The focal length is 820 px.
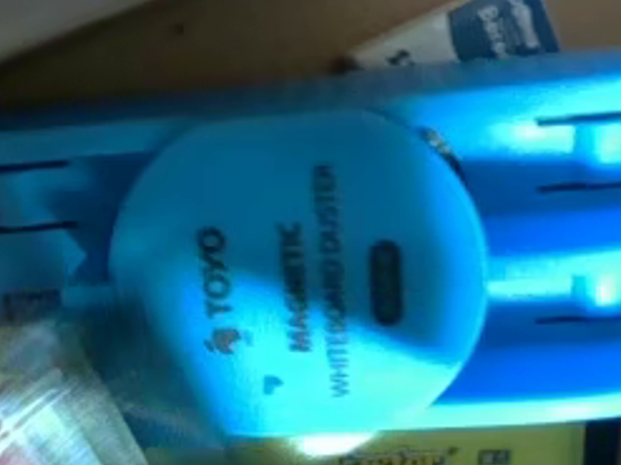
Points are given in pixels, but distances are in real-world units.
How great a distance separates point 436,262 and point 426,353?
1.3 centimetres

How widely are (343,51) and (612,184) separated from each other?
51mm

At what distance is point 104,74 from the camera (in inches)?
5.54

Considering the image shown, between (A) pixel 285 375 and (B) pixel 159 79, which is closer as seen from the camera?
(A) pixel 285 375

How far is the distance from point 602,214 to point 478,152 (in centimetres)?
2.1

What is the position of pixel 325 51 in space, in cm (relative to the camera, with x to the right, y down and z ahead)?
(0.2, -3.1, 14.3)

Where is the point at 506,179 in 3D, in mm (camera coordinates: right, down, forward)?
(28, -7, 119)

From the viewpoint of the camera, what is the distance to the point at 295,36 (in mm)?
142

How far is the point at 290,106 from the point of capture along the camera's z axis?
0.365 feet

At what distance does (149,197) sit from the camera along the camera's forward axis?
0.355ft

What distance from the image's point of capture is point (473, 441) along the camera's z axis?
0.144 metres

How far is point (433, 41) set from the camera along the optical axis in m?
0.142

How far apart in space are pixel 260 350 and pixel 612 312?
2.17 inches

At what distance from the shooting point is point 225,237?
0.359ft

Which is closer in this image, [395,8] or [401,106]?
[401,106]

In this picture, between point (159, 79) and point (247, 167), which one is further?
point (159, 79)

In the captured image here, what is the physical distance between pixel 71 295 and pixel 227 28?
5.3 cm

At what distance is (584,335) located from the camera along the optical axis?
5.06 inches

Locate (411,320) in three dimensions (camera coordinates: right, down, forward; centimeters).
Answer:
(1.4, 1.2, 11.2)

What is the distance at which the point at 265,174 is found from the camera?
108mm

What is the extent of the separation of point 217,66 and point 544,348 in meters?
0.072
